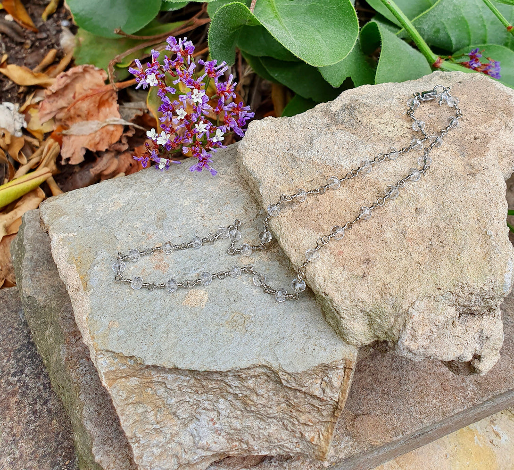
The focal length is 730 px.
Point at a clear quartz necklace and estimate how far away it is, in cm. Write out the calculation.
Pixel: (302, 198)
Edges: (132, 287), (461, 115)
Apparent size = √((461 - 132)² + (287 - 115)²) = 371 px
Actual size ≈ 18.8 cm
Depth = focal length · actual size / apparent size = 730 · 18.8 / 371 = 37.0 cm
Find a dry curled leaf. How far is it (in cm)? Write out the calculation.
Pixel: (81, 108)
Edges: (75, 67), (83, 159)
Apparent size = √((83 - 75)² + (159 - 67)²) = 92 px
Actual size ≈ 5.9 cm
Depth = focal length · actual size / apparent size = 730 · 5.9 / 92 = 46.8 cm
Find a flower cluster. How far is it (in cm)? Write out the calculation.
Pixel: (190, 107)
Edges: (173, 37), (200, 170)
Apparent size = √((200 - 173)² + (170 - 37)²) = 136 px
Actual size ≈ 7.4 cm
Depth = focal length · actual size / apparent size = 730 · 7.4 / 136 = 39.7 cm
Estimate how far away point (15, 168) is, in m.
0.470
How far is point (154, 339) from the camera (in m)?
0.343
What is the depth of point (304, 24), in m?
0.404
